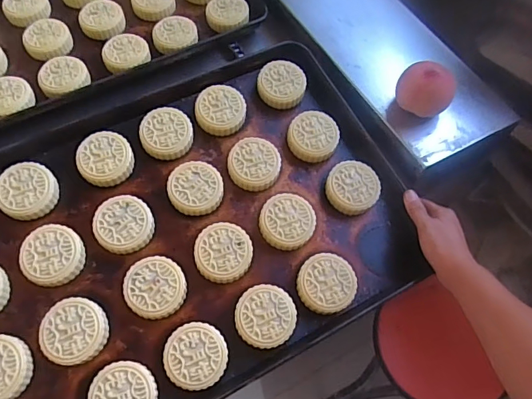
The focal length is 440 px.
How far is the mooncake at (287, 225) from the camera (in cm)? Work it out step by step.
Opposite edges: (258, 221), (316, 221)
Physical size: about 7.5 cm
Size in the image = 316 - 258 = 58 px
Depth = focal length * physical size / size in the image = 440 * 7.5 / 58 = 56.9 cm
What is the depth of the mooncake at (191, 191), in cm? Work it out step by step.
Opposite edges: (166, 188), (224, 188)
Physical size: about 7.6 cm
Size in the image = 224 - 166 = 58 px
Depth = focal length * physical size / size in the image = 440 * 7.6 / 58 = 57.7 cm
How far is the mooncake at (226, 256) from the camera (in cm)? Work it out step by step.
Opposite edges: (223, 222), (223, 283)
Physical size: about 7.7 cm
Size in the image = 283 - 222 = 61 px
Depth = focal length * physical size / size in the image = 440 * 7.7 / 61 = 55.5 cm
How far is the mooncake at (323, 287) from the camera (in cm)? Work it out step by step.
Opposite edges: (325, 252), (325, 314)
Physical size: about 7.7 cm
Size in the image = 314 - 252 = 62 px
Depth = focal length * physical size / size in the image = 440 * 7.7 / 62 = 54.6 cm
